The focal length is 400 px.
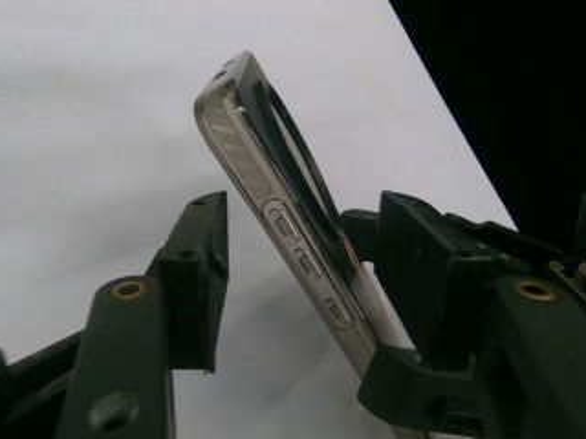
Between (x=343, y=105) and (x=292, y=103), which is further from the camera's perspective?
(x=343, y=105)

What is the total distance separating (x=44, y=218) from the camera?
156 mm

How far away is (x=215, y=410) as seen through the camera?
0.174m

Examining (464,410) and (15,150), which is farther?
(15,150)

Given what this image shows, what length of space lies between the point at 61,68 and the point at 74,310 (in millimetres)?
116

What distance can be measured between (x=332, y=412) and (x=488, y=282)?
16.3cm

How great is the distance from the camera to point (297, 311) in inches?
8.78

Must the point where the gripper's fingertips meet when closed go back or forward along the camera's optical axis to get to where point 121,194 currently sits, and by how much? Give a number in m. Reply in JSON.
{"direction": "forward", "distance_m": 0.068}

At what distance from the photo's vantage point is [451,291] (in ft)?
0.272

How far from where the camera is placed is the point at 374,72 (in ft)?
1.248

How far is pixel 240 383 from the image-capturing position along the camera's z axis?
0.187 m

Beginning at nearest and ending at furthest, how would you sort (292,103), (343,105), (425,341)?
(425,341), (292,103), (343,105)

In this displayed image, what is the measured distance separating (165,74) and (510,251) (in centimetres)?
20.1

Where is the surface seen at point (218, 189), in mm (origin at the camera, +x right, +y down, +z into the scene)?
(-41, -17, 217)

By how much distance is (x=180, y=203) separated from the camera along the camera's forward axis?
19.9cm

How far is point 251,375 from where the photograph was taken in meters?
0.191

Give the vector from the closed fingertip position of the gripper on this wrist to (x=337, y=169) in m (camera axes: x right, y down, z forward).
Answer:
(0.030, -0.038, 0.179)

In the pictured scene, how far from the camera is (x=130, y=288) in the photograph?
7.0 cm

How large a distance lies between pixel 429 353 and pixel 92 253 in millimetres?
138

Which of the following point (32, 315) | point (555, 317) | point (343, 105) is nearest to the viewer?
point (555, 317)

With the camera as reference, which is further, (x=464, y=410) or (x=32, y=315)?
(x=32, y=315)

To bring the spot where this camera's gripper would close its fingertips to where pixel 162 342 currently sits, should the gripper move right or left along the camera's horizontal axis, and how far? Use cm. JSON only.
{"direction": "left", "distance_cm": 2.1}

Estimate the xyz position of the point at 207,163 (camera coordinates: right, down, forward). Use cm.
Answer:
(-4.8, -3.1, 21.9)

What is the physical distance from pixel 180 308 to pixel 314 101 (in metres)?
0.254

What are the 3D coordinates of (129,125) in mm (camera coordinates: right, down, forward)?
(-83, -48, 196)

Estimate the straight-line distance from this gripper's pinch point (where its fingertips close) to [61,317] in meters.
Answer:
0.105

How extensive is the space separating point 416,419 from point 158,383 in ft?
0.291
